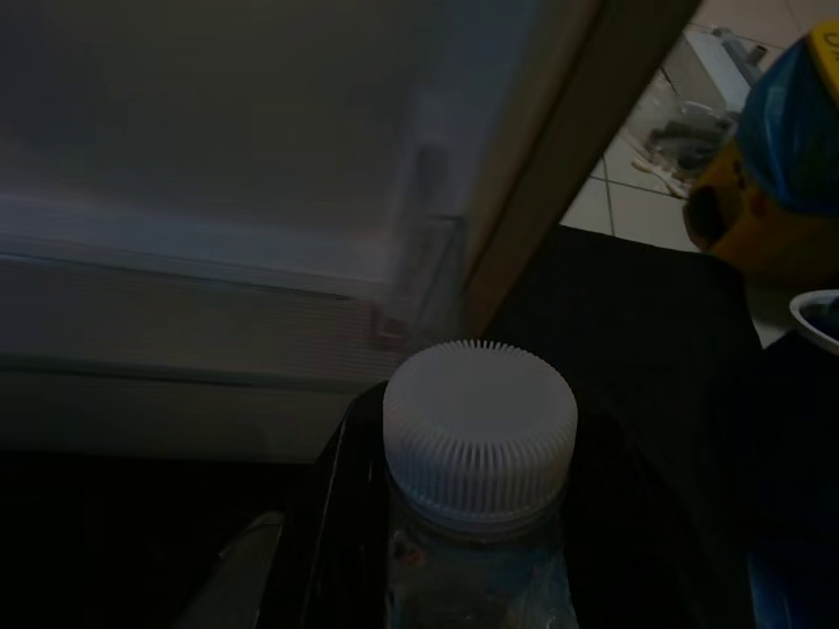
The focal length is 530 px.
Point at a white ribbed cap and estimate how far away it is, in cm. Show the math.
Location: (479, 413)
Endpoints: (384, 437), (574, 437)
Apparent size = 574 - 384 = 190 px
Real size: about 2.5 cm
Depth = focal length * real size / apparent size = 530 * 2.5 / 190 = 7.0 cm
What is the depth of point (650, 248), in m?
0.567
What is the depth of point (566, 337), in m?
0.481
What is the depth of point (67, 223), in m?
0.236
